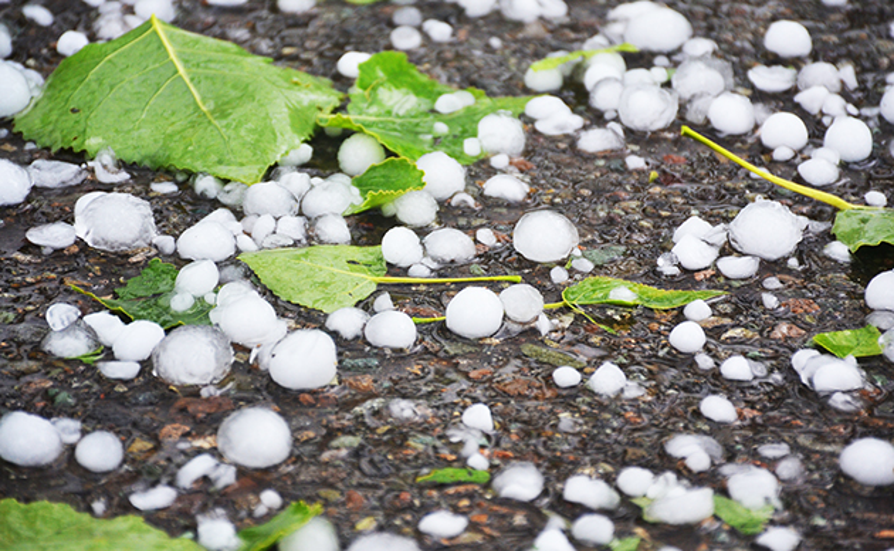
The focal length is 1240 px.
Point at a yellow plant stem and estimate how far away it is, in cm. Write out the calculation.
Position in the image: (769, 176)
Endpoints: (680, 131), (862, 208)
Span in pixels = √((862 - 680)² + (208 - 131)²) = 198 px
True span ≈ 5.1 cm
Distance from the camera = focal length · true span / span in pixels = 1240 · 5.1 / 198 = 31.9 cm
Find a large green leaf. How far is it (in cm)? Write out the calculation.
Position in the image: (178, 102)
Endpoints: (16, 117), (337, 105)
Span in pixels = √((337 - 16)² + (117 - 105)²) = 321 px
True span ≈ 8.6 cm
Distance from the camera = focal length · true span / span in pixels = 1240 · 8.6 / 321 = 33.2 cm
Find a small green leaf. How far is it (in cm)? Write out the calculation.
Position in the image: (412, 108)
Endpoints: (321, 117), (517, 114)
Span in pixels = √((517 - 321)² + (117 - 114)²) = 196 px
True span ≈ 5.4 cm
Distance from the camera = focal length · true span / span in pixels = 1240 · 5.4 / 196 = 34.2 cm
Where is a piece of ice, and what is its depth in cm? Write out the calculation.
Position in the image: (254, 438)
Endpoints: (217, 435), (291, 442)
Span in pixels = √((291 - 217)² + (442 - 435)²) = 74 px
True span ≈ 1.5 cm
Distance from the camera = focal length · true span / span in pixels = 1240 · 1.5 / 74 = 25.1 cm
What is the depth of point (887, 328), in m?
0.28
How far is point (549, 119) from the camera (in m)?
0.35
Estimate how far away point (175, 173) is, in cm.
32.7
